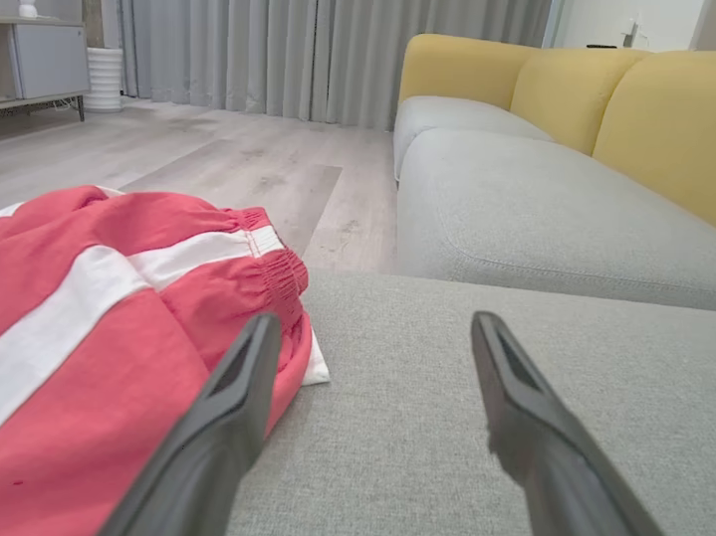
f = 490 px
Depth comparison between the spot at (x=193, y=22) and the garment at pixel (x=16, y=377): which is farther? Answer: The spot at (x=193, y=22).
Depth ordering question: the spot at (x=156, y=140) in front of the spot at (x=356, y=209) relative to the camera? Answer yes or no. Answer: No.
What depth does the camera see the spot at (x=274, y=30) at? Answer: Around 3.41 m.
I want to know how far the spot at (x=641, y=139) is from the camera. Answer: Around 1.29 m.
